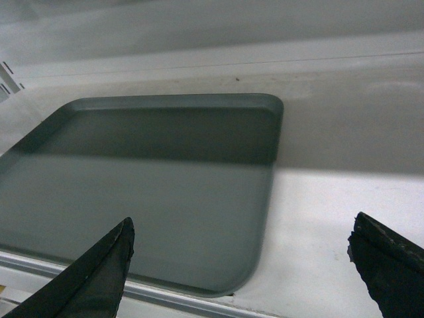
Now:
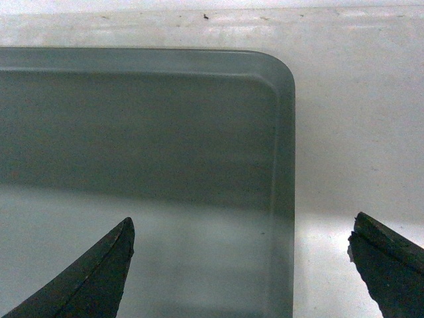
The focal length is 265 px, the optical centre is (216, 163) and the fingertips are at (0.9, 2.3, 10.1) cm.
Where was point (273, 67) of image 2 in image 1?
[273, 101]
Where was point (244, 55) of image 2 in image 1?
[258, 96]
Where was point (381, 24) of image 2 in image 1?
[343, 80]
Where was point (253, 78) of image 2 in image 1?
[261, 107]
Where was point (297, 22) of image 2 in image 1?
[292, 80]
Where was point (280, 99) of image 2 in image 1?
[276, 117]
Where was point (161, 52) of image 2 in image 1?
[211, 96]
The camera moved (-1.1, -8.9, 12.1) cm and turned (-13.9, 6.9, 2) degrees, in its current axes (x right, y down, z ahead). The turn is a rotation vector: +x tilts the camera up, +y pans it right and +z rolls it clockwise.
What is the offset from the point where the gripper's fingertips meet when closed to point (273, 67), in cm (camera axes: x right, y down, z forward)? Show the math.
In image 1: (273, 101)
Lens distortion: small
Without the rotation = (273, 101) rotated by (13.9, -6.9, -2) degrees = (240, 28)
Shift in y = 28 − 67 = -39 px
Pixels from centre = 28 − 163 = -135 px
Depth = (focal length × move down − pixels from centre × move ahead) ÷ shift = (265 × (-8.9) − (-135) × 12.1) ÷ (-39) = (-2358.5 − (-1633.5)) ÷ (-39) = -725 ÷ (-39) = 18.6 cm
Right of the camera = (x − centre x) × depth ÷ focal length = (273 − 216) × 18.6 ÷ 265 = 4.0 cm
Down from the camera = (y − centre y) × depth ÷ focal length = (67 − 163) × 18.6 ÷ 265 = -6.7 cm
From the fingertips = (right, down, depth) − fingertips = (4.0, -6.7, 18.6) − (0.9, 2.3, 10.1) = (3.1, -9.0, 8.5) cm
Between the fingers? no
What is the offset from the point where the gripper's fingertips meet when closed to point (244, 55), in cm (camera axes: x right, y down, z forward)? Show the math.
In image 1: (258, 96)
Lens distortion: small
Without the rotation = (258, 96) rotated by (13.9, -6.9, -2) degrees = (224, 22)
Shift in y = 22 − 55 = -33 px
Pixels from centre = 22 − 163 = -141 px
Depth = (focal length × move down − pixels from centre × move ahead) ÷ shift = (265 × (-8.9) − (-141) × 12.1) ÷ (-33) = (-2358.5 − (-1706.1)) ÷ (-33) = -652.4 ÷ (-33) = 19.8 cm
Right of the camera = (x − centre x) × depth ÷ focal length = (244 − 216) × 19.8 ÷ 265 = 2.1 cm
Down from the camera = (y − centre y) × depth ÷ focal length = (55 − 163) × 19.8 ÷ 265 = -8.1 cm
From the fingertips = (right, down, depth) − fingertips = (2.1, -8.1, 19.8) − (0.9, 2.3, 10.1) = (1.2, -10.4, 9.7) cm
Between the fingers? no
